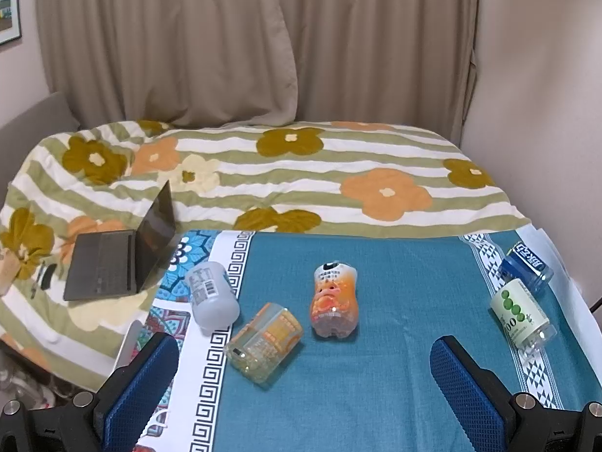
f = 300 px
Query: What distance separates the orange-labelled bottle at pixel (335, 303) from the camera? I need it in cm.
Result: 34.4 cm, roughly.
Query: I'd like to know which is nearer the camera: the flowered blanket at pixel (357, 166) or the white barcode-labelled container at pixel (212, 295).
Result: I'd say the white barcode-labelled container.
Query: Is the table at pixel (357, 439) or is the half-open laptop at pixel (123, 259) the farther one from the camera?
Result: The half-open laptop, it's more distant.
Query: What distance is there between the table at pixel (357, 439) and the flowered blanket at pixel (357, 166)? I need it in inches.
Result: 35.5 in
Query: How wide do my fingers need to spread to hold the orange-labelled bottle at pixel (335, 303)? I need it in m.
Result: Around 0.054 m across.
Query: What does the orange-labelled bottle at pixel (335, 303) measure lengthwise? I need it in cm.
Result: 9.6 cm.
